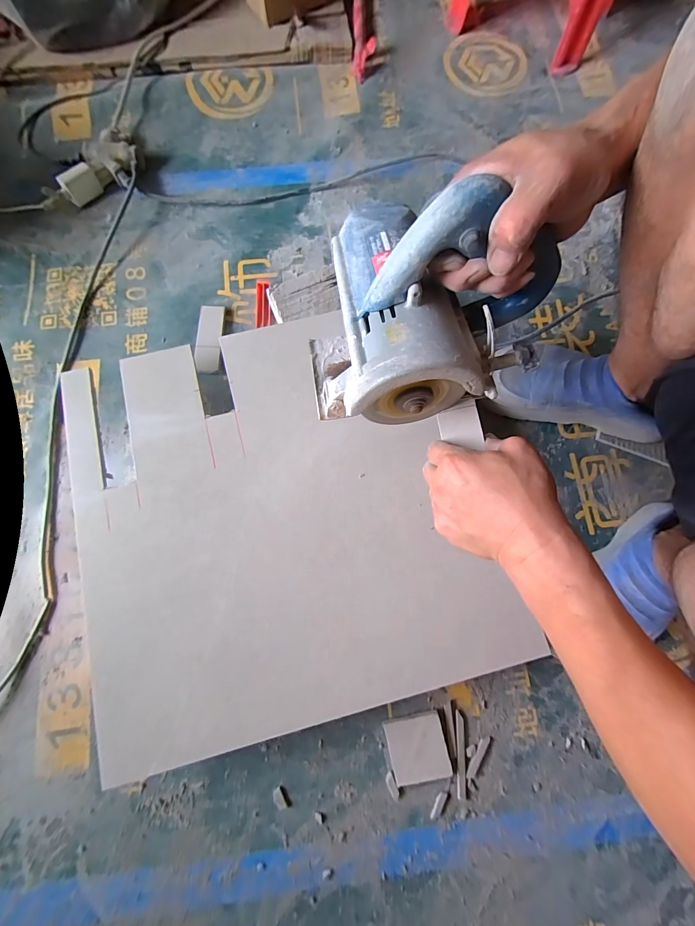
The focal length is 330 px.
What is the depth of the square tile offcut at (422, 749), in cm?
41.6
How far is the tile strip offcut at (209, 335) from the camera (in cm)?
52.0
